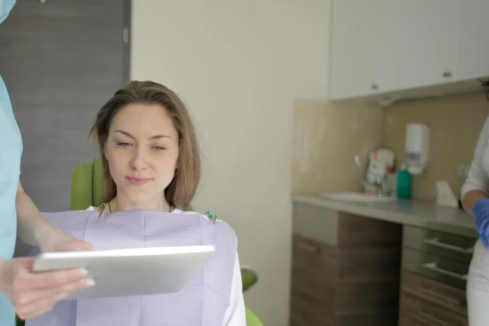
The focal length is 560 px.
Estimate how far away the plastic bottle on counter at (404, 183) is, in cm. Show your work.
Endpoints: (404, 164), (403, 199)
Real size ≈ 22.6 cm
Size in pixels = √((404 - 403)² + (199 - 164)²) = 35 px
Depth = focal length × real size / size in pixels = 560 × 22.6 / 35 = 361.6 cm
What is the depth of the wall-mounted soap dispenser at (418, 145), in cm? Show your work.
Endpoints: (417, 123), (417, 175)
Real size ≈ 31.8 cm
Size in pixels = 175 - 123 = 52 px
Depth = focal length × real size / size in pixels = 560 × 31.8 / 52 = 342.5 cm
